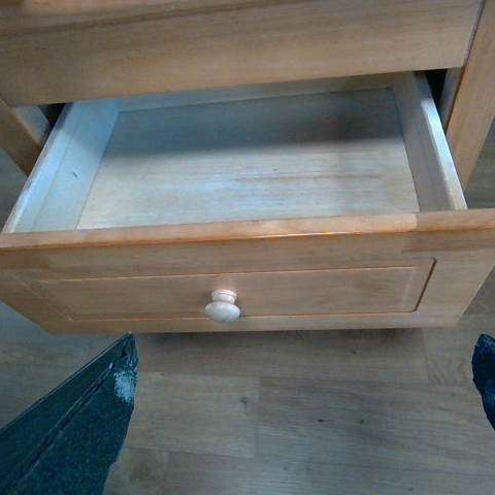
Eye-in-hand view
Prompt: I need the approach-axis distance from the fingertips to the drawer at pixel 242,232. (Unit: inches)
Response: 5.6 inches in the pointing direction.

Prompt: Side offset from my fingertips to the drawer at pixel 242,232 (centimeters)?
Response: It comes to 2.1 centimeters left.

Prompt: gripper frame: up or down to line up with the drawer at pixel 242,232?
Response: The gripper should go down.

